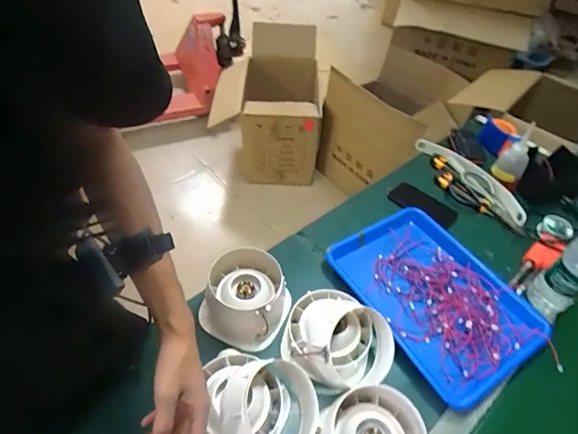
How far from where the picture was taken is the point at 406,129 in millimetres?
1412

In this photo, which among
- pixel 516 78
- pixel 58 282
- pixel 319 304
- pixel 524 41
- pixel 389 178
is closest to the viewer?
pixel 58 282

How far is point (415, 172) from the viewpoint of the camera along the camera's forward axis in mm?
944

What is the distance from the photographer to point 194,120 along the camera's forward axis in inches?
85.16

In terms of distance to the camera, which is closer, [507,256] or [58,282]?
[58,282]

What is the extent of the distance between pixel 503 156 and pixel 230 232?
1288 millimetres

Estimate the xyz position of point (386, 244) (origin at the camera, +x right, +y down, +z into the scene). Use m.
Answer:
(0.192, 0.055, 0.762)

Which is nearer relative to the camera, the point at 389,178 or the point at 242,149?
the point at 389,178

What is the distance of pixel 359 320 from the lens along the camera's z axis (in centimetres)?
60.7

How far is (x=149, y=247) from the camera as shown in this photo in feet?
1.407

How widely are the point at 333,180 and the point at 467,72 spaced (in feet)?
2.528

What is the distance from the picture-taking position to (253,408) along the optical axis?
0.507 m

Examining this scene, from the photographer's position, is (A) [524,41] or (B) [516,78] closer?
(B) [516,78]

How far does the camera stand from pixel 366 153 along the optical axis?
1.672 metres

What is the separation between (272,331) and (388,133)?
108.5 centimetres

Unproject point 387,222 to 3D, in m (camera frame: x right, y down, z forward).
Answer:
(0.200, 0.012, 0.784)

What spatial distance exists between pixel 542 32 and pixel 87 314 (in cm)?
270.7

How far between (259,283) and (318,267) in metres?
0.143

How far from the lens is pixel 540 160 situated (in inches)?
35.48

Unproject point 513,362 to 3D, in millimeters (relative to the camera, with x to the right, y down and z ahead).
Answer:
(357, 231, 612)

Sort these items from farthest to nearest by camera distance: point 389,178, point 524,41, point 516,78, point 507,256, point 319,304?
point 524,41, point 516,78, point 389,178, point 507,256, point 319,304

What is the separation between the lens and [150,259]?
42.9 centimetres

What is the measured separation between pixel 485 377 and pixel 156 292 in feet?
1.671
